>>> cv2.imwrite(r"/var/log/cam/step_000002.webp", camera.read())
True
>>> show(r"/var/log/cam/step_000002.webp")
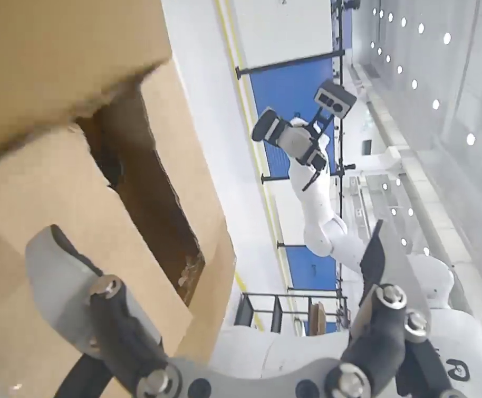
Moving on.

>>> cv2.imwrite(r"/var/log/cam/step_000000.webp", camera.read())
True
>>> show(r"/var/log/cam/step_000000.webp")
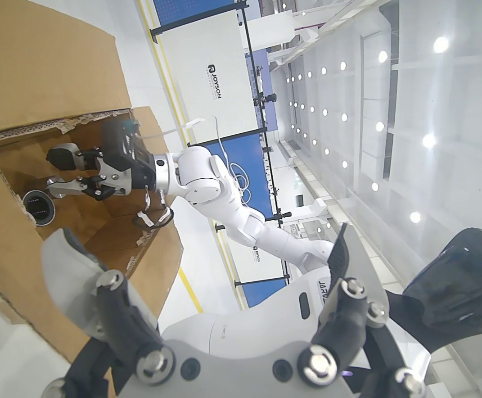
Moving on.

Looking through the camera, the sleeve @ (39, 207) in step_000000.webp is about 0.9 ft away.
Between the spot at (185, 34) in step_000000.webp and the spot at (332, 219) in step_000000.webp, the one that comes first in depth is the spot at (185, 34) in step_000000.webp.
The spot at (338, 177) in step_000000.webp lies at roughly 23.9 ft from the camera.
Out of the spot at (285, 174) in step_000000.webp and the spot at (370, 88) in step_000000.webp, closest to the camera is the spot at (370, 88) in step_000000.webp.
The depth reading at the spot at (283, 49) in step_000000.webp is 24.6 ft.
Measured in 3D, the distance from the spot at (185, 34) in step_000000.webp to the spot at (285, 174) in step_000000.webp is 18.4 ft.
